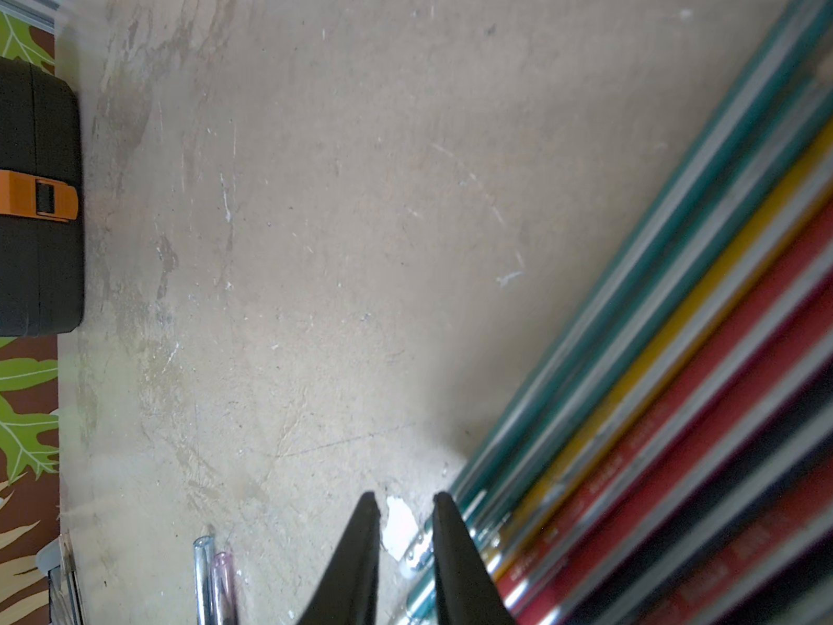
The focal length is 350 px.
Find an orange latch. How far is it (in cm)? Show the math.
Pixel: (26, 194)
Opposite edges: (33, 217), (38, 176)
Span in pixels = sqrt((38 - 33)^2 + (217 - 176)^2) = 41 px
True span ≈ 3.6 cm
Depth = focal length * true span / span in pixels = 350 * 3.6 / 41 = 30.7 cm
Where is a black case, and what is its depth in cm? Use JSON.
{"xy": [23, 121], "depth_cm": 32.6}
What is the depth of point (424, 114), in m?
0.112
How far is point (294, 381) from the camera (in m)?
0.157
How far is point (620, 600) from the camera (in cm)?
8.0
